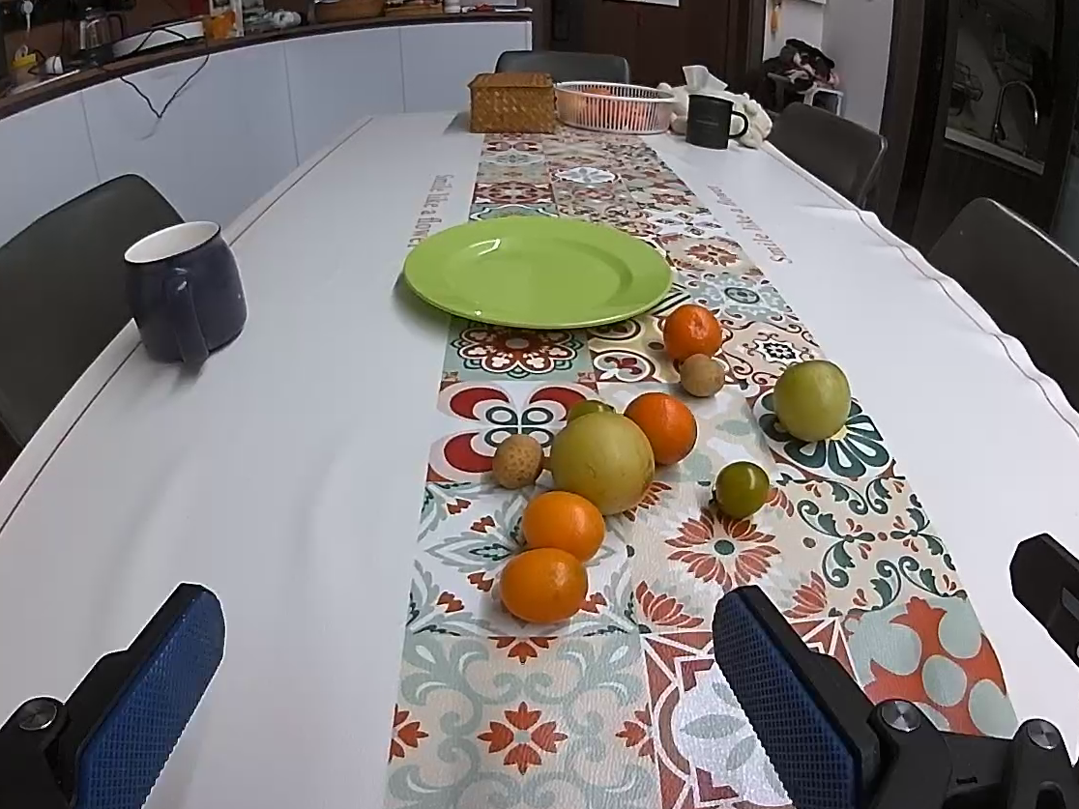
* **the black mug at (182, 272) observed depth:** 37.3 cm
* **object width the large yellow-green fruit at (600, 455):** 4.8 cm
* **camera proximity the pink basket at (596, 106) vs the green plate at (541, 272):** the green plate
* **the wicker box at (504, 101) z distance from camera:** 97.5 cm
